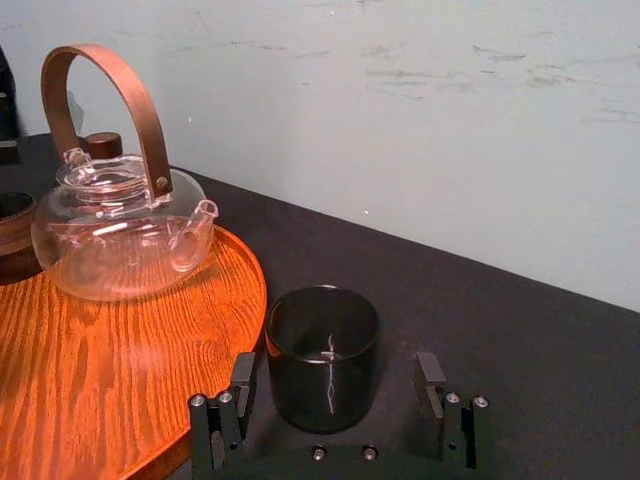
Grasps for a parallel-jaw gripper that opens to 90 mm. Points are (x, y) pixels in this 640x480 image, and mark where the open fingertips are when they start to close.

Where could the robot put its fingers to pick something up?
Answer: [[251, 354], [393, 357]]

